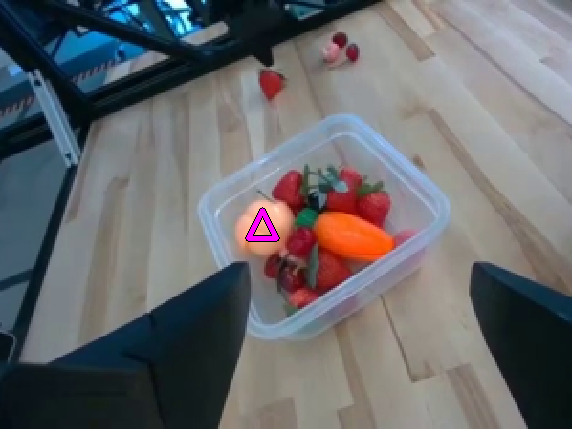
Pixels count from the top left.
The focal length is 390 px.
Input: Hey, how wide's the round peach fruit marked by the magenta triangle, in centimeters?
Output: 5.1 centimeters
